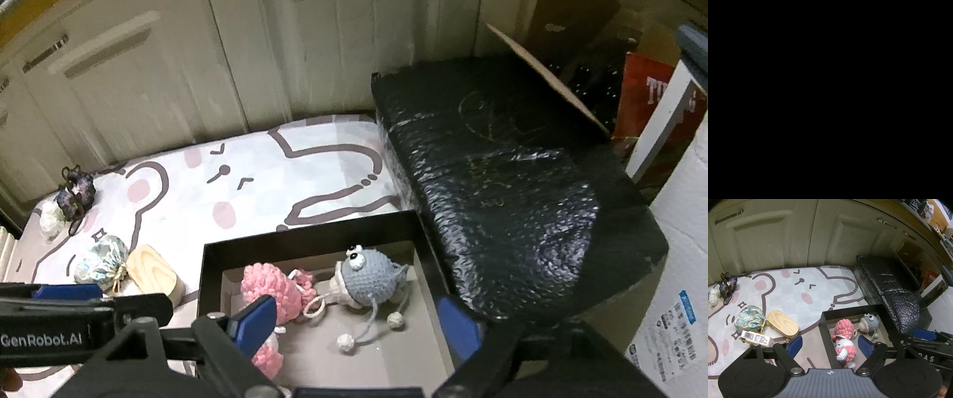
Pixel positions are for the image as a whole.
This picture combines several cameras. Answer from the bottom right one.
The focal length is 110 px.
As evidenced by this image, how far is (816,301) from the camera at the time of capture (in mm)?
355

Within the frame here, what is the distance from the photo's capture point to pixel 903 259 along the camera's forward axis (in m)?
0.493

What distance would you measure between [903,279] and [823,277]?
1.078ft

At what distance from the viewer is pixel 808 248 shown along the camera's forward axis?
361mm

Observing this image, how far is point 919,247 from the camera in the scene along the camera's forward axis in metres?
0.427

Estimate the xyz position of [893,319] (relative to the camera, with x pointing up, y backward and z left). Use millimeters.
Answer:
(-26, -306, -186)

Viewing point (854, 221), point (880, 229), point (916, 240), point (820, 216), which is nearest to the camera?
point (820, 216)

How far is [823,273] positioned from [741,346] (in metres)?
0.375

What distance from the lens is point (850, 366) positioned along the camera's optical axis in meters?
0.246

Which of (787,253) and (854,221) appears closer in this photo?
(854,221)

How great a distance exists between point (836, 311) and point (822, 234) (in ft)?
0.872

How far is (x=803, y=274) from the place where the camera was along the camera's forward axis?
1.289 feet

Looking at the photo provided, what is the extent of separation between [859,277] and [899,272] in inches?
7.59

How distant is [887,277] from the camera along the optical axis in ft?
1.247

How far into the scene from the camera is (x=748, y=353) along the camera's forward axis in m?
0.072

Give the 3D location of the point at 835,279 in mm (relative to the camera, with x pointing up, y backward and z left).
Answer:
(117, -421, -18)

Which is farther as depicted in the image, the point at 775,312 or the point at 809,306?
the point at 809,306

